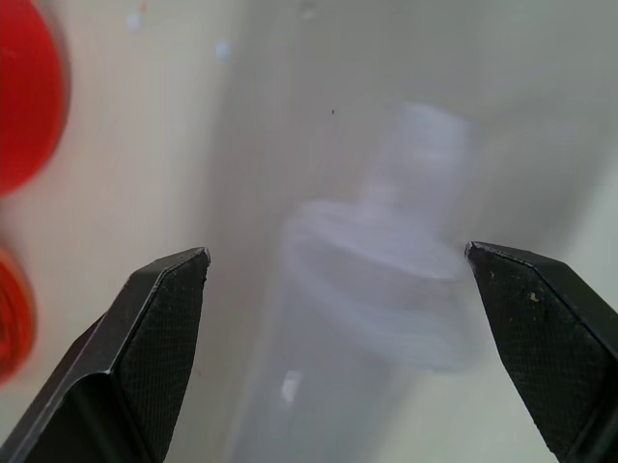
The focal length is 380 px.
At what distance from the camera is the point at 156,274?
74 mm

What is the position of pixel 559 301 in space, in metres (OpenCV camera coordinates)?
(0.045, 0.012, 0.066)

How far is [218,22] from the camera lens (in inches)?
4.32

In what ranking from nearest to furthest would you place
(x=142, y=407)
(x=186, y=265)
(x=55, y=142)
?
(x=142, y=407), (x=186, y=265), (x=55, y=142)

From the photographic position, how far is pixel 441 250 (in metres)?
0.096

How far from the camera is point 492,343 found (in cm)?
9.6

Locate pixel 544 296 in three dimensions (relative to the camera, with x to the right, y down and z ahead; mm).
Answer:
(44, 12, 70)

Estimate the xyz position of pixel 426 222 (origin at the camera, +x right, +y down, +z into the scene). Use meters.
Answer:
(0.031, -0.002, 0.096)

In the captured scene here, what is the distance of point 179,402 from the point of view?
0.260ft

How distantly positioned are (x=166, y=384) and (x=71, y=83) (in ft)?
0.352

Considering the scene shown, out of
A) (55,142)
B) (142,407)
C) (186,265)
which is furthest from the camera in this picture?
(55,142)

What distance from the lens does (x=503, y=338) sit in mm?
85

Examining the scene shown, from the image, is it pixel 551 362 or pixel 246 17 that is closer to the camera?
pixel 551 362

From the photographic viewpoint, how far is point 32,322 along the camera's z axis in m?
0.151

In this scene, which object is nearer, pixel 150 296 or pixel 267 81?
pixel 150 296

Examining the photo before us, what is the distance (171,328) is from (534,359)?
0.234 ft

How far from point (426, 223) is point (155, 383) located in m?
0.070

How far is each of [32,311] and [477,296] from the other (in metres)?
0.161

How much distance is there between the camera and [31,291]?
148 mm

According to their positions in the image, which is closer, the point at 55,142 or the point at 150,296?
the point at 150,296

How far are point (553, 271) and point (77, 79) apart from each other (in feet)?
0.474

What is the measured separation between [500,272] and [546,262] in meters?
0.011

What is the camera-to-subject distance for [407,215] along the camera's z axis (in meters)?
0.097
